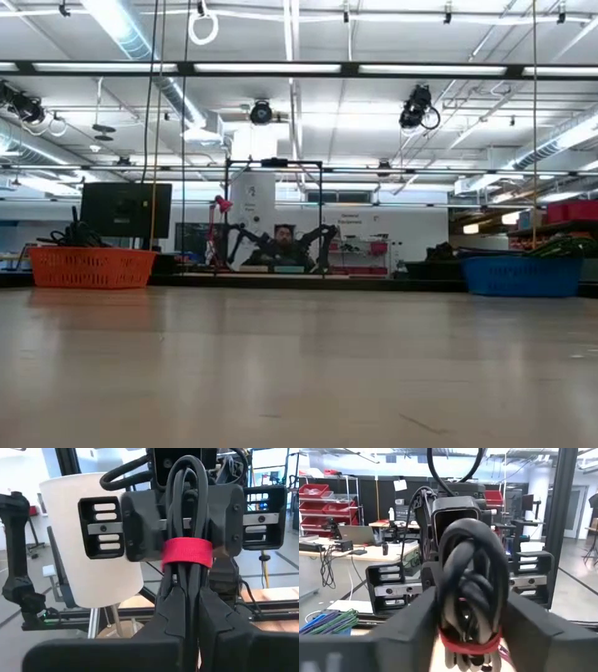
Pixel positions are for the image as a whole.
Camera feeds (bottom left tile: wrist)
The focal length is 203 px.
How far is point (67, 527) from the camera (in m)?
0.342
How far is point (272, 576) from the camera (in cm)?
262.4
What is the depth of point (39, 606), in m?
0.636
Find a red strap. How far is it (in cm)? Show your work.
Pixel: (186, 552)
Edges: (163, 554), (212, 551)
Size in the image = sqrt((212 - 163)**2 + (554 - 551)**2) = 49 px
Actual size ~ 2.7 cm
Distance from the camera = focal length * actual size / size in the image = 203 * 2.7 / 49 = 11.2 cm
